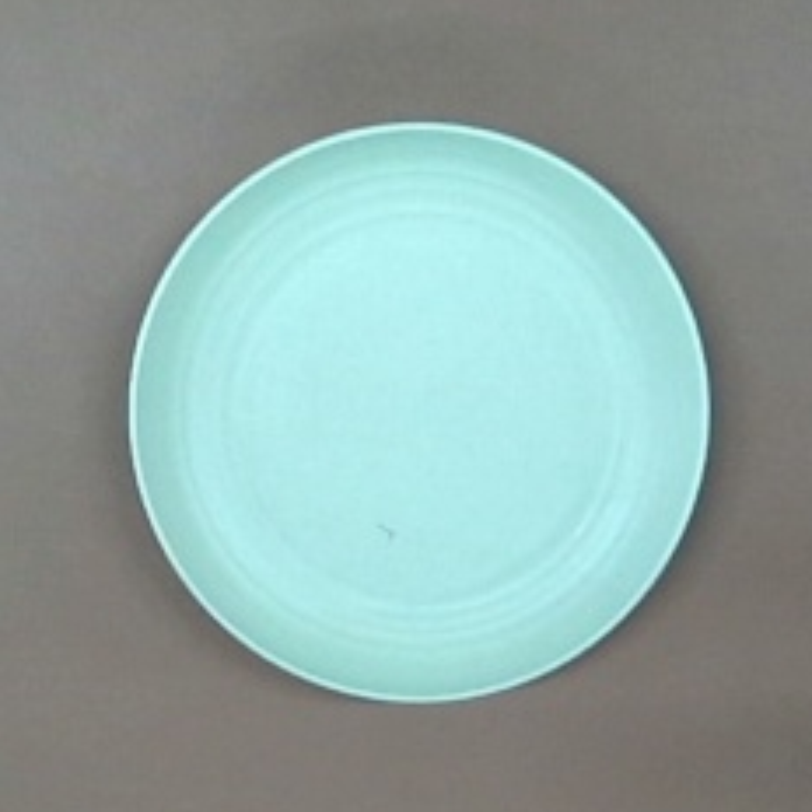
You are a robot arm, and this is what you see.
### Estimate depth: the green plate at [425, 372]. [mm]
545 millimetres

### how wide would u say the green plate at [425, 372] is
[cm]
22.8 centimetres

